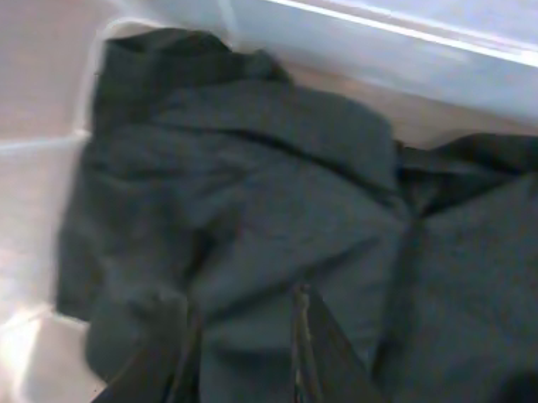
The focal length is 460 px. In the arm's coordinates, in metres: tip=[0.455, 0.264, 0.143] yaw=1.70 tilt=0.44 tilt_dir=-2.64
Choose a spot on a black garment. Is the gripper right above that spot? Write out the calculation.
Black garment: at (247, 219)
Spot straight below the gripper: (268, 229)
Gap right in the picture ≈ -0.009 m
Gap up in the picture ≈ 0.003 m
Picture right, in the arm's axes = (cos(yaw), sin(yaw)) = (cos(1.70), sin(1.70)) = (-0.129, 0.992)
Picture up, in the arm's axes = (-sin(yaw), cos(yaw)) = (-0.992, -0.129)
Move = gap right × picture right + gap up × picture up = -0.009 × (-0.129, 0.992) + 0.003 × (-0.992, -0.129) = (-0.002, -0.009) m
Goal = tip + move = (0.455, 0.264) + (-0.002, -0.009) = (0.453, 0.255) m
Length of the move = √((-0.002)² + (-0.009)²) = 0.009 m
Lined up (within 0.02 m)? 0.009 < 0.02, so yes
